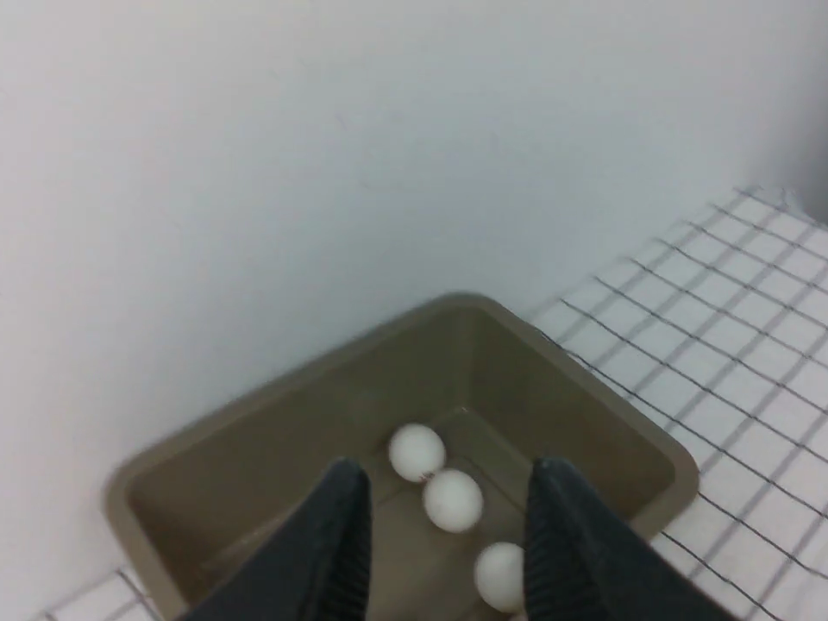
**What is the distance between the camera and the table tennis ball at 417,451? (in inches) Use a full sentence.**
Seen from the camera, the table tennis ball at 417,451 lies at a depth of 22 in.

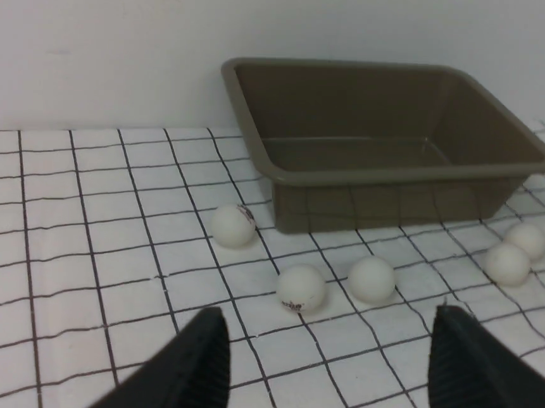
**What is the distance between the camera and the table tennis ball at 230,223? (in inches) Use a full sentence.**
Seen from the camera, the table tennis ball at 230,223 lies at a depth of 19 in.

